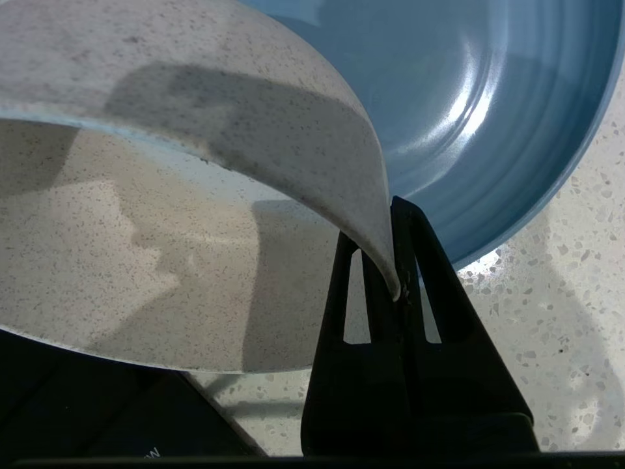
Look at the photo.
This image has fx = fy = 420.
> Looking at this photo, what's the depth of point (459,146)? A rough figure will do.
17 cm
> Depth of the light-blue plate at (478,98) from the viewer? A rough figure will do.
17 cm
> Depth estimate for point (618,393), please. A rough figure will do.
17 cm
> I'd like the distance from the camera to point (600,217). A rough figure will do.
17 cm
